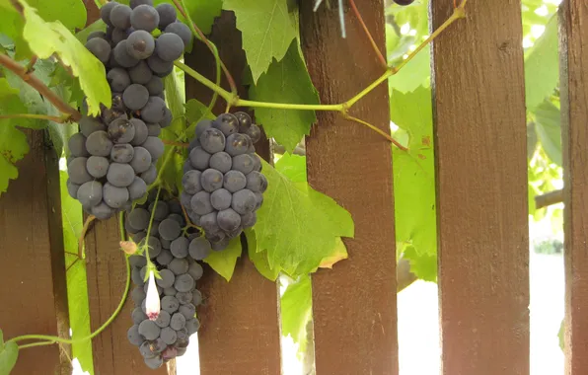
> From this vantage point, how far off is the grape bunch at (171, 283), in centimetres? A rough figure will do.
56 centimetres
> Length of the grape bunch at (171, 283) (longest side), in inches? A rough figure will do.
5 inches
